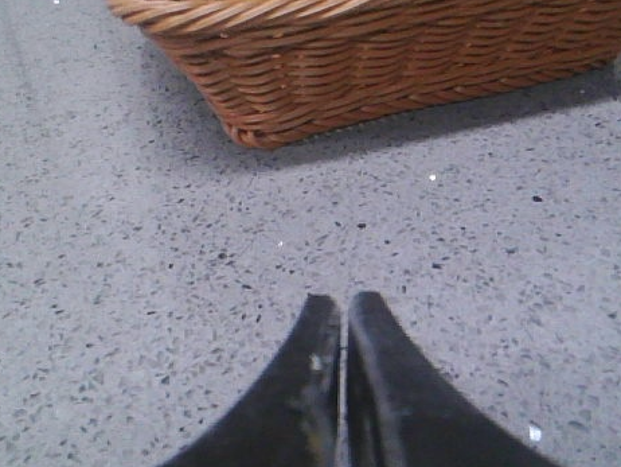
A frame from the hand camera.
**Give the pixel coordinates of the brown basket.**
(444, 38)

**For this image, determine the depth of the spot at (30, 38).**
From the lens, the spot at (30, 38) is about 35.7 cm away.

